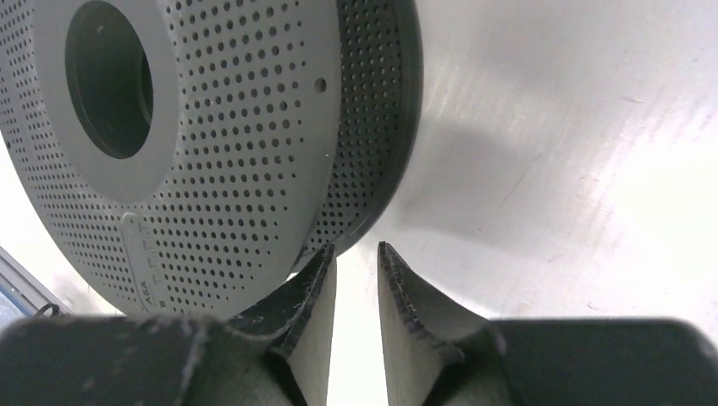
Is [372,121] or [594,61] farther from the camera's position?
[372,121]

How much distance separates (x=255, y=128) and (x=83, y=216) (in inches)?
4.53

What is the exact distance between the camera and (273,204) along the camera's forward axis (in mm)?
105

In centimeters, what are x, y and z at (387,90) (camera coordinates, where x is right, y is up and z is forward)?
(1.3, 4.5, 14.8)

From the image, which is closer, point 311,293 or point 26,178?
point 311,293

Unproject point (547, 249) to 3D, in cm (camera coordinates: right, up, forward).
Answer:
(7.2, -1.8, 13.5)

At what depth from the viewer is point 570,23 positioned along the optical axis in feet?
0.383

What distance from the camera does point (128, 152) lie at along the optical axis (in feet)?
0.473

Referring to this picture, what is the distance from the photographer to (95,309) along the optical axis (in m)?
0.333

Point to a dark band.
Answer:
(407, 85)

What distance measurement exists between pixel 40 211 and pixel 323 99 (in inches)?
7.04

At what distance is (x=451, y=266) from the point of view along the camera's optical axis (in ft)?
0.507

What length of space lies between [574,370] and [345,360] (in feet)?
0.598

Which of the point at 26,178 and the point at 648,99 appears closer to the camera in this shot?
the point at 648,99

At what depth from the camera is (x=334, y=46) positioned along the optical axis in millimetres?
86

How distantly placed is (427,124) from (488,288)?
72mm

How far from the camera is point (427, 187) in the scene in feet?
0.500

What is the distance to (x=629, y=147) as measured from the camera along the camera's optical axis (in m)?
0.116
